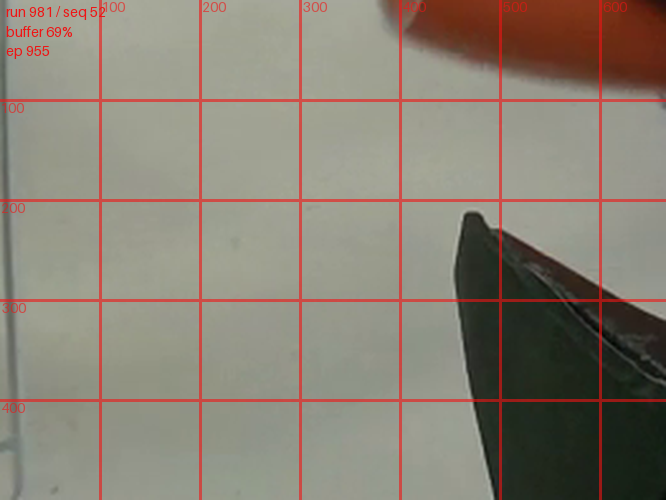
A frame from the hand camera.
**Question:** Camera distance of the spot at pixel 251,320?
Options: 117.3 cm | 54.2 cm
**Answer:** 54.2 cm

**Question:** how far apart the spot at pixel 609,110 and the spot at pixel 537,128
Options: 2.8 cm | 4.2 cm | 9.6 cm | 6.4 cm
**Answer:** 9.6 cm

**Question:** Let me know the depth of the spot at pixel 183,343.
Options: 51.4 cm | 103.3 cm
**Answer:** 51.4 cm

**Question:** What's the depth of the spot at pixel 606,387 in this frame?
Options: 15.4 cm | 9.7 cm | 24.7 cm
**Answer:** 9.7 cm

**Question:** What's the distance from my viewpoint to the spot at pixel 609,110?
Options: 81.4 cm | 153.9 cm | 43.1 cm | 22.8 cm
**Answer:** 81.4 cm

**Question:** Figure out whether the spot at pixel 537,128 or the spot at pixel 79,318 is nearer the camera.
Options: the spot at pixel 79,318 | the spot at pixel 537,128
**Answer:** the spot at pixel 79,318

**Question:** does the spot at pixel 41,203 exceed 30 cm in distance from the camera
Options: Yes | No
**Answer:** Yes

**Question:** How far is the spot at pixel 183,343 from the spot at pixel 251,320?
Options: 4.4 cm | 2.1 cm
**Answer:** 4.4 cm

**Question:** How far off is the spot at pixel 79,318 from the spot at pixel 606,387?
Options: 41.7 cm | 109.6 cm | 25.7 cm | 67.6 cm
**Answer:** 41.7 cm

